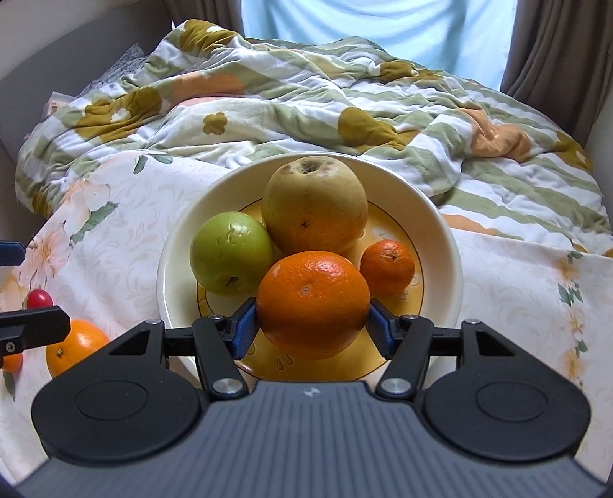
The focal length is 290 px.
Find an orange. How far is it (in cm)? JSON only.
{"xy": [313, 298], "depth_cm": 11.1}
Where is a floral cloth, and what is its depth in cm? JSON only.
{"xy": [94, 256], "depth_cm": 21.0}
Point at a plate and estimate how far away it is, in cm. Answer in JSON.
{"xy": [401, 213], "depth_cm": 20.4}
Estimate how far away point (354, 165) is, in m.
0.218
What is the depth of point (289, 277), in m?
0.116
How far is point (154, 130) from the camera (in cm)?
68.6
